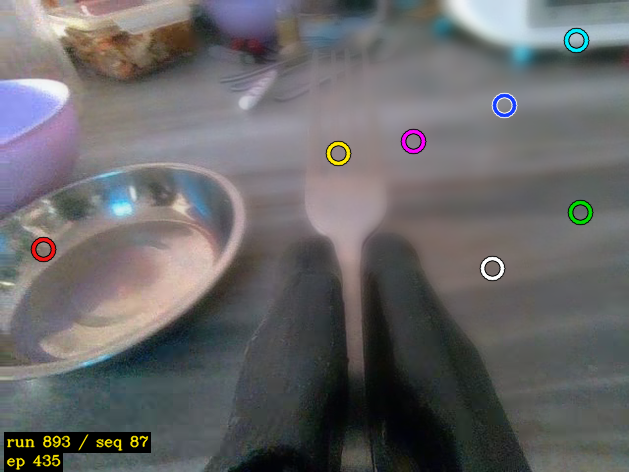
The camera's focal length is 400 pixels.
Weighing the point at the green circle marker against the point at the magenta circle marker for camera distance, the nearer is the point at the green circle marker.
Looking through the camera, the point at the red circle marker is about 21.5 centimeters away.
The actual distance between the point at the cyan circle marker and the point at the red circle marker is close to 43.2 centimeters.
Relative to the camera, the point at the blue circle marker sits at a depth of 29.9 centimeters.
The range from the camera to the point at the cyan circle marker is 33.6 centimeters.
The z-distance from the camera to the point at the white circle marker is 17.7 centimeters.
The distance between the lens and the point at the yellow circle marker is 13.6 centimeters.
